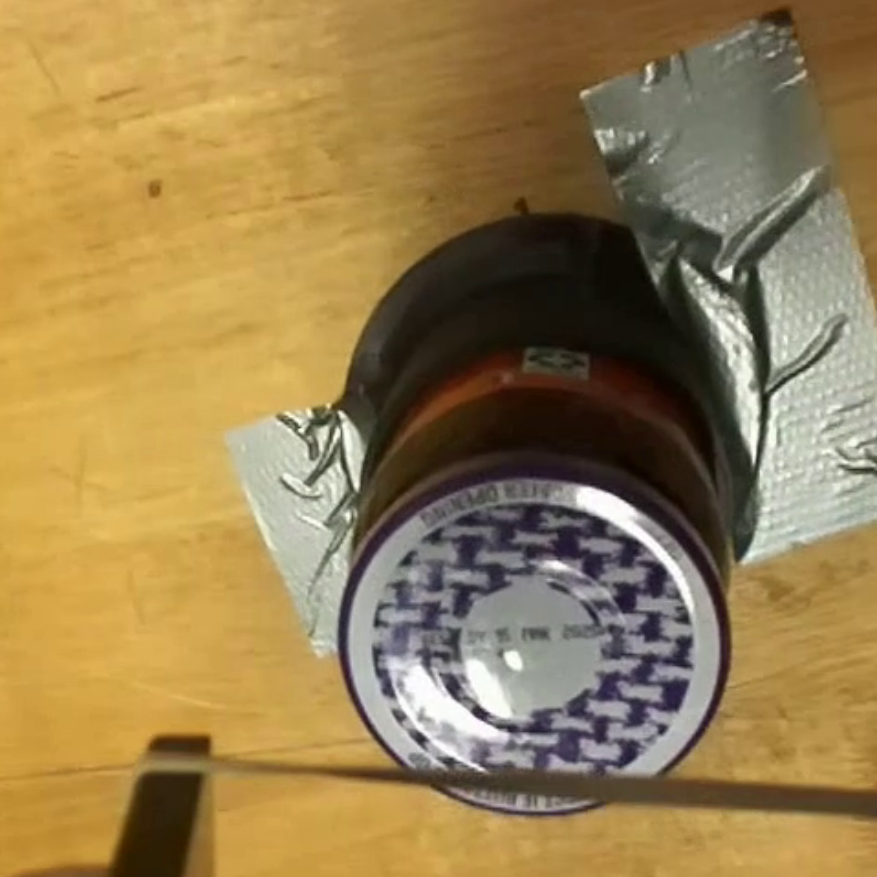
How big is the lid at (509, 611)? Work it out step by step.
True span ≈ 6.5 cm
Edges: (342, 606), (725, 619)
Span in pixels = sqrt((725 - 342)^2 + (619 - 606)^2) = 383 px
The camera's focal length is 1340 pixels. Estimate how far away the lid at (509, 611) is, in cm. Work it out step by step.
Distance = focal length * true span / span in pixels = 1340 * 6.5 / 383 = 22.7 cm
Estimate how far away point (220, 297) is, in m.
0.353
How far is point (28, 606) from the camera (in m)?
0.401
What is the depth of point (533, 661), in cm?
23.3
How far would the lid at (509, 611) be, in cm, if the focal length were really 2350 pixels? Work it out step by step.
Distance = focal length * true span / span in pixels = 2350 * 6.5 / 383 = 39.9 cm
